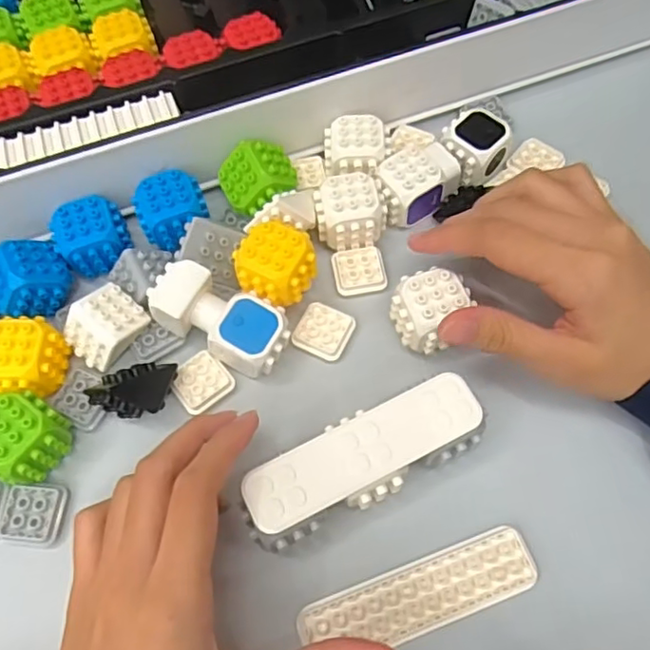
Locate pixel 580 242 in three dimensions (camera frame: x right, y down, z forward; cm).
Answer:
(10.9, -3.5, 25.6)

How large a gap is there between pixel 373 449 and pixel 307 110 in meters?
0.202

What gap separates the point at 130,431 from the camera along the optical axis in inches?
11.97

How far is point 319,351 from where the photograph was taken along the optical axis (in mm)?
308

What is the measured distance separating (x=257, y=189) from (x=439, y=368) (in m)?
0.136

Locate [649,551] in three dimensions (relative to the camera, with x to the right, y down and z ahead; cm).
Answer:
(14.4, 10.0, 26.5)

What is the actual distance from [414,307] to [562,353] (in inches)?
2.74

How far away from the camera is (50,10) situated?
0.372 m

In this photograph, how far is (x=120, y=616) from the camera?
0.214m

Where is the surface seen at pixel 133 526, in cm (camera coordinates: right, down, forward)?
(-7.4, 7.8, 23.0)

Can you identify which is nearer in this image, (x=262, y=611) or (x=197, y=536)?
(x=197, y=536)

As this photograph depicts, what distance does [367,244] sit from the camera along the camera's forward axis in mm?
333

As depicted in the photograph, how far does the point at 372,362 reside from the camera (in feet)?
1.030

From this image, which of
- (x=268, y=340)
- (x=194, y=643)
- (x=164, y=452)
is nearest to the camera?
(x=194, y=643)

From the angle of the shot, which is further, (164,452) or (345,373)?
(345,373)

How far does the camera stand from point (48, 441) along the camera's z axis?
27.2cm

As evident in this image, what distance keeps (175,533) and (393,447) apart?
94 mm

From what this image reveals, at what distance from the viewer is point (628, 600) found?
257 millimetres

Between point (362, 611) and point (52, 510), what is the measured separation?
0.490 ft

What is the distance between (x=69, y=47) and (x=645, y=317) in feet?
1.140

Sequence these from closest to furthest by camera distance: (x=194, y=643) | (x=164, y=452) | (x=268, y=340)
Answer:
(x=194, y=643) → (x=164, y=452) → (x=268, y=340)

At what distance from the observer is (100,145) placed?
0.320m

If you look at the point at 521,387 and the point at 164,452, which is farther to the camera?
the point at 521,387
